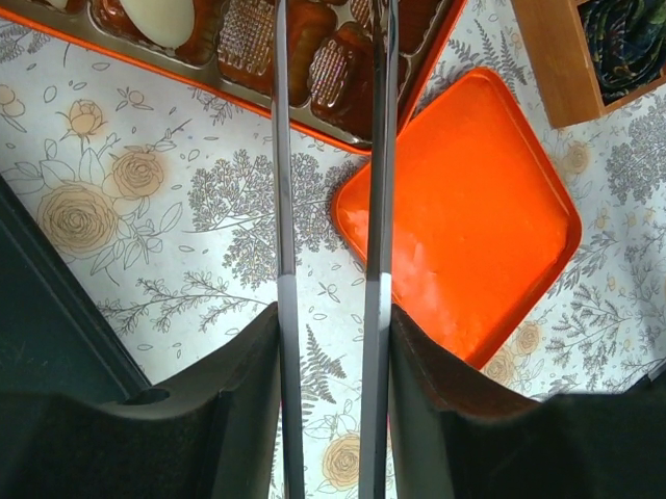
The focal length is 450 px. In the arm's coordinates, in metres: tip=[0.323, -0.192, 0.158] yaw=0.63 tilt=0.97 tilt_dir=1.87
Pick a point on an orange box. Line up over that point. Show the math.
Orange box: at (72, 26)
Spot straight below the gripper: (239, 287)
Error right in the picture ≈ -0.083 m
Error up in the picture ≈ 0.101 m
Picture right, in the arm's axes = (cos(yaw), sin(yaw)) = (cos(0.63), sin(0.63)) = (0.808, 0.589)
Picture up, in the arm's axes = (-sin(yaw), cos(yaw)) = (-0.589, 0.808)
Move = error right * picture right + error up * picture up = -0.083 * (0.808, 0.589) + 0.101 * (-0.589, 0.808) = (-0.127, 0.033) m
Goal = tip + move = (0.323, -0.192) + (-0.127, 0.033) = (0.196, -0.159) m
Distance to move = sqrt((-0.127)^2 + 0.033^2) = 0.131 m
Lined up before the move (within 0.02 m)? 0.131 >= 0.02, so no
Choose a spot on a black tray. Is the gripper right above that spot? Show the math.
Black tray: at (4, 330)
Spot straight below the gripper: (239, 287)
Error right in the picture ≈ -0.123 m
Error up in the picture ≈ -0.019 m
Picture right, in the arm's axes = (cos(yaw), sin(yaw)) = (cos(0.63), sin(0.63)) = (0.808, 0.589)
Picture up, in the arm's axes = (-sin(yaw), cos(yaw)) = (-0.589, 0.808)
Move = error right * picture right + error up * picture up = -0.123 * (0.808, 0.589) + (-0.019) * (-0.589, 0.808) = (-0.088, -0.088) m
Goal = tip + move = (0.323, -0.192) + (-0.088, -0.088) = (0.235, -0.280) m
Distance to move = sqrt((-0.088)^2 + (-0.088)^2) = 0.124 m
Lined up (within 0.02 m)? 0.124 >= 0.02, so no
